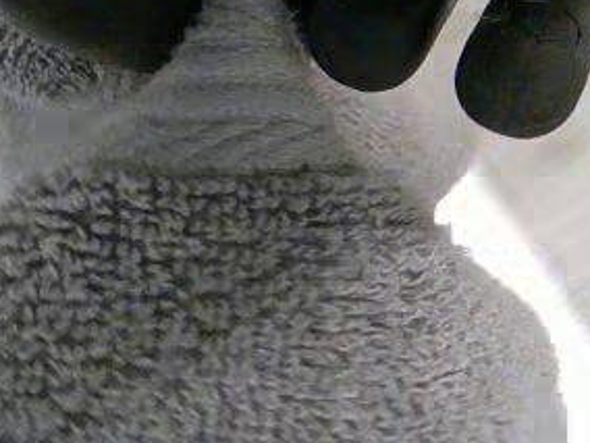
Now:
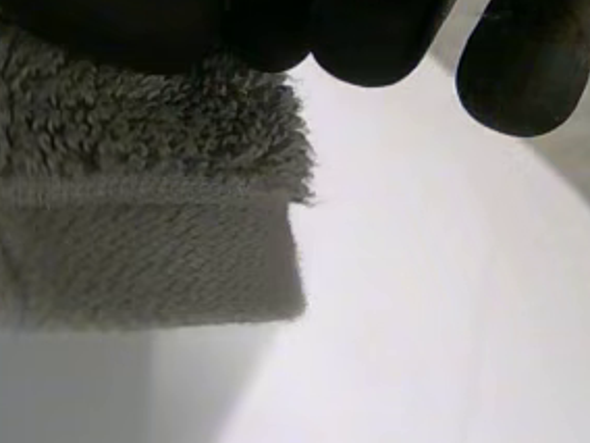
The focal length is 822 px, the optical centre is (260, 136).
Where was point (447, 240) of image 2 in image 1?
out of view
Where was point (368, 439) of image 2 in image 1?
out of view
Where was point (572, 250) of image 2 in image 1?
out of view
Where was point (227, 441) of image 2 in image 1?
out of view
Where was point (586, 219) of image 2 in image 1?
out of view
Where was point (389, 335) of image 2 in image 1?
out of view
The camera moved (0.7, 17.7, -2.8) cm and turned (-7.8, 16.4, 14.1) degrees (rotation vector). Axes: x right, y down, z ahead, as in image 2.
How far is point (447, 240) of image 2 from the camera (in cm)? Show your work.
In image 1: out of view, so can't triangulate
Depth ≈ 45.1 cm
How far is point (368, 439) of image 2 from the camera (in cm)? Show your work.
In image 1: out of view, so can't triangulate
Depth ≈ 29.2 cm
